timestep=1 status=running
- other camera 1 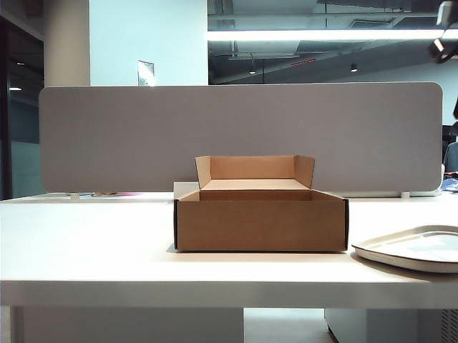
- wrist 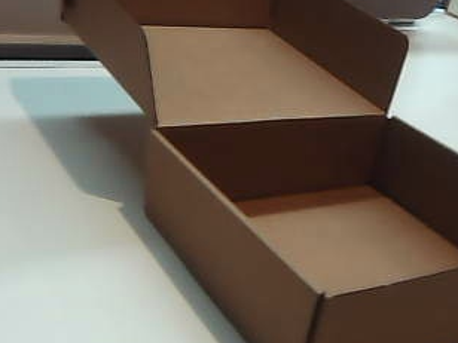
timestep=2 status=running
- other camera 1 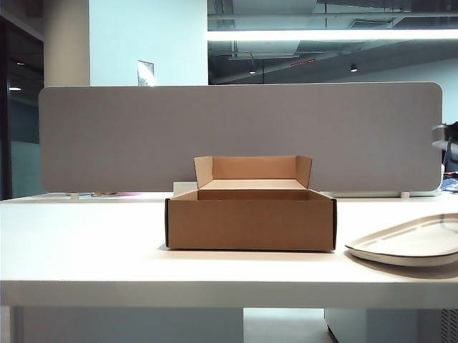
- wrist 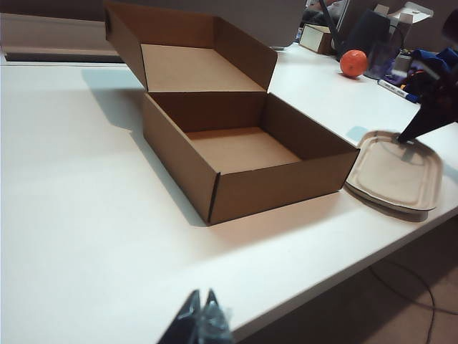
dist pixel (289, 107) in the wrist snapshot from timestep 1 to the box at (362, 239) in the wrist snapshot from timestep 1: 4 inches
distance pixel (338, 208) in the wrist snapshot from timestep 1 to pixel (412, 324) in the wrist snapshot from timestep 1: 7 inches
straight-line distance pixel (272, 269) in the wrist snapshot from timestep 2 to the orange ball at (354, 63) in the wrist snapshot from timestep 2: 32 inches
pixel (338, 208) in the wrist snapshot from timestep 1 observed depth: 20 inches
